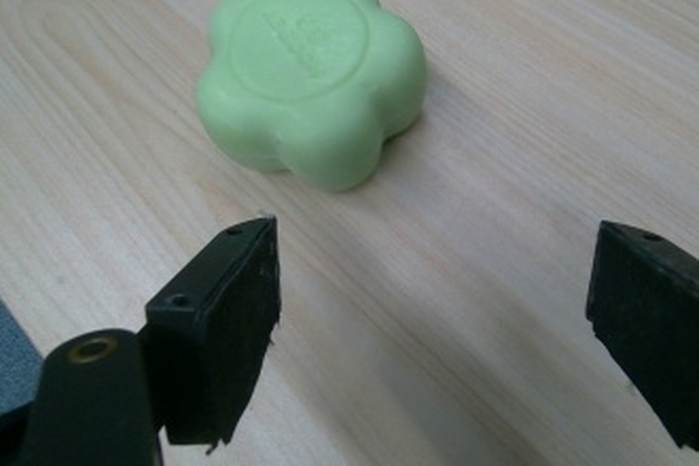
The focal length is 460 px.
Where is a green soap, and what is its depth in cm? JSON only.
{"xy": [312, 85], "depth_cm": 11.8}
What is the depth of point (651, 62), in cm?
15.6
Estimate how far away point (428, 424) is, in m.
0.124
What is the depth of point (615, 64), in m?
0.156
